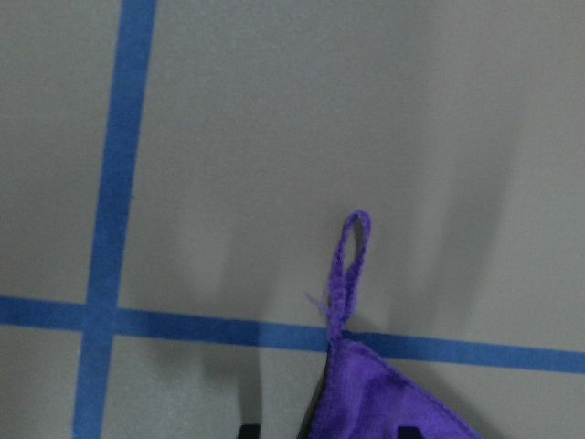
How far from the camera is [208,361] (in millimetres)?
152

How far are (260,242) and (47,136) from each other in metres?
0.07

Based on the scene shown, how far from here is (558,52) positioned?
0.508 feet

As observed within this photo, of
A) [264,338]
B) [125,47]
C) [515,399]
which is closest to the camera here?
[125,47]

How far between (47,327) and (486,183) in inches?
6.42

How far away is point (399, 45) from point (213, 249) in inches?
3.72

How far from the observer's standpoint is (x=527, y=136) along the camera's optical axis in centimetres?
15.8

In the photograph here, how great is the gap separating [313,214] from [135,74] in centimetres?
7.3

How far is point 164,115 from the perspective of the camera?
0.14 m

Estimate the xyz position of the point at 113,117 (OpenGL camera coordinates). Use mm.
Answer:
(-56, 32, -132)

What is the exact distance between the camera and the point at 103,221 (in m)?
0.14

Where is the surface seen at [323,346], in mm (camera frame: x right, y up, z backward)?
(11, -48, -159)

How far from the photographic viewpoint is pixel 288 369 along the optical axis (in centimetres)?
15.8

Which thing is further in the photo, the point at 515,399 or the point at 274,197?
the point at 515,399

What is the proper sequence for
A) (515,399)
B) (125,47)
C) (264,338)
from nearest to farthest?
1. (125,47)
2. (264,338)
3. (515,399)

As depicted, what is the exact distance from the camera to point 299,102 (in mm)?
142

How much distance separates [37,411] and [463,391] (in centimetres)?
16.0

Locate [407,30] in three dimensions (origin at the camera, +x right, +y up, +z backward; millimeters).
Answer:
(39, 64, -144)

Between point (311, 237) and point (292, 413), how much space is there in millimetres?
69

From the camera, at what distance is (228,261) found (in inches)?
5.77

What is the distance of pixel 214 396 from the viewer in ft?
0.51

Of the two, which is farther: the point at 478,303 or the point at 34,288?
the point at 478,303
